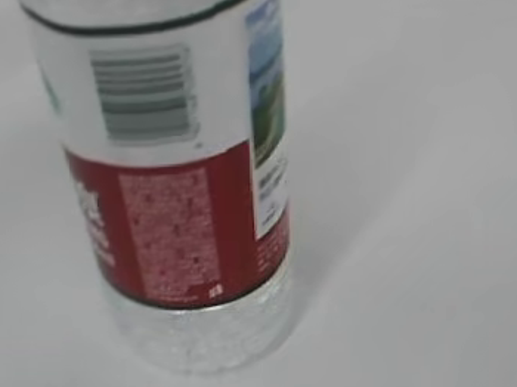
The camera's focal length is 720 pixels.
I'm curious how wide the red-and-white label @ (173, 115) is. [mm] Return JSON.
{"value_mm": 56}
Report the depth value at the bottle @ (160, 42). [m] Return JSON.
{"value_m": 0.154}
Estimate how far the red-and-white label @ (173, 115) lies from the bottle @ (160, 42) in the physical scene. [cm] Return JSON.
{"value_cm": 1.8}
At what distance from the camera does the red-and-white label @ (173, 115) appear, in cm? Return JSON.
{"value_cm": 16.5}
